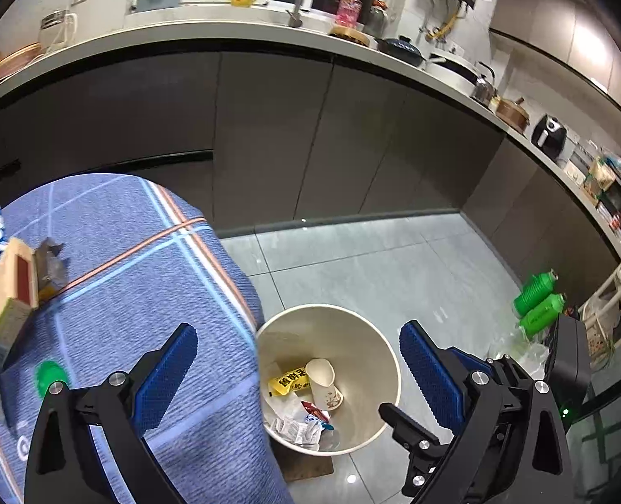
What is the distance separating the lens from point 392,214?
4.364ft

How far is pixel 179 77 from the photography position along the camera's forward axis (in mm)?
475

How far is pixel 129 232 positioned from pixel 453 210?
1.84 metres

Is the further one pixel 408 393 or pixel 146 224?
pixel 408 393

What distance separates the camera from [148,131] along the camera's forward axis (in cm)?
54.3

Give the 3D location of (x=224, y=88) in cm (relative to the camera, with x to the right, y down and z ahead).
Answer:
(-22.7, -44.6, 55.6)

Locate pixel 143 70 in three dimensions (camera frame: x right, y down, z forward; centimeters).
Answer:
(-41.3, -46.2, 41.0)

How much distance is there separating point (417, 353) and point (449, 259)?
54.32 inches

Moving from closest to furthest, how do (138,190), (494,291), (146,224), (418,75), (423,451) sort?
(423,451), (146,224), (138,190), (418,75), (494,291)

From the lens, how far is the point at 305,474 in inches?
13.52

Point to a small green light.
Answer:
(564, 412)

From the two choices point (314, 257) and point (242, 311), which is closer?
point (242, 311)

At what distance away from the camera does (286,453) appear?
36.4 centimetres

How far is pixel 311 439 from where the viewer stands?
33.2 cm

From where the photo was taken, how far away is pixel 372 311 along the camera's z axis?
0.93m

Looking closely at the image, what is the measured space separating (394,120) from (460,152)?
0.57 meters

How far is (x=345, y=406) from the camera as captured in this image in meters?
0.37

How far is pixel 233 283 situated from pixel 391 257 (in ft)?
3.40
